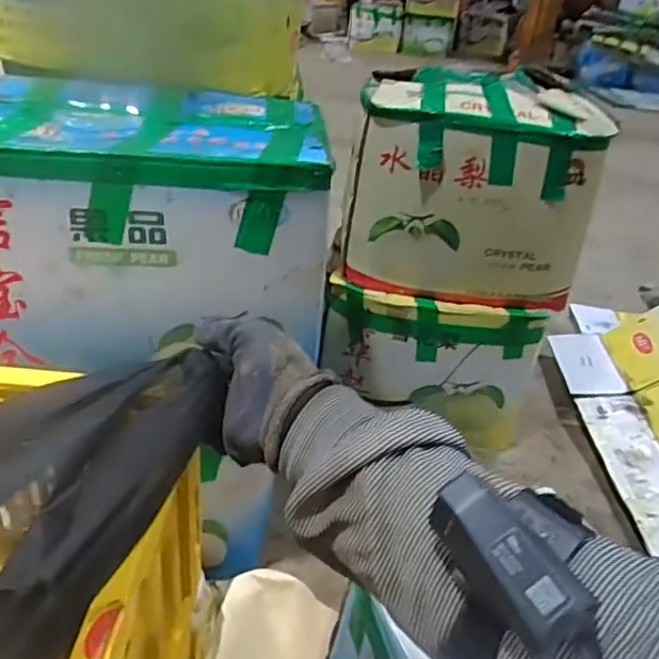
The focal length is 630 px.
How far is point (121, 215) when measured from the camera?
703mm

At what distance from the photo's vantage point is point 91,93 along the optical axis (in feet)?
2.954

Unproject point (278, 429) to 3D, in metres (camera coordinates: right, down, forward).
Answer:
(-0.032, 0.062, 0.394)

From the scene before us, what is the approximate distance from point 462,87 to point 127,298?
2.659 ft

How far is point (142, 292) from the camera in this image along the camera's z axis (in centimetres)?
75.1

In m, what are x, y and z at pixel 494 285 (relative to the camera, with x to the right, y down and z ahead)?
(0.341, -0.092, 1.305)

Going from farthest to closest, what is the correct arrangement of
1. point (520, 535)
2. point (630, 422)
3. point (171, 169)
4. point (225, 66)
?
1. point (630, 422)
2. point (225, 66)
3. point (171, 169)
4. point (520, 535)

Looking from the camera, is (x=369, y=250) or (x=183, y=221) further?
(x=369, y=250)

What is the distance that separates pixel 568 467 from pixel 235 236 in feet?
3.652

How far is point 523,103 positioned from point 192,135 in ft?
2.267

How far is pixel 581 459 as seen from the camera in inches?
60.84

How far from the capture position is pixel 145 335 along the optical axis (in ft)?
2.553

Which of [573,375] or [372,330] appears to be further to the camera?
[573,375]

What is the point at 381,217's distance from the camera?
4.108ft

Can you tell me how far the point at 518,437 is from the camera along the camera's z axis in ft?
4.958

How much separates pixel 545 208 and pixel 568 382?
80.1 centimetres

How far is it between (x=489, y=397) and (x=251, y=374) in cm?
109.6

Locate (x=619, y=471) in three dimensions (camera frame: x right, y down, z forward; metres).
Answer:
(0.687, 0.338, 1.497)

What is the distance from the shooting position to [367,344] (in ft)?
4.503

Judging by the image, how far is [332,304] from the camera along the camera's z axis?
136.9cm

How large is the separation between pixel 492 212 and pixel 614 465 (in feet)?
2.385

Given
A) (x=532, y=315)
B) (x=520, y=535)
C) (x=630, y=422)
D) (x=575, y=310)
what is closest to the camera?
(x=520, y=535)

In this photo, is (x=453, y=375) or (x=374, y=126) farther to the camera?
(x=453, y=375)
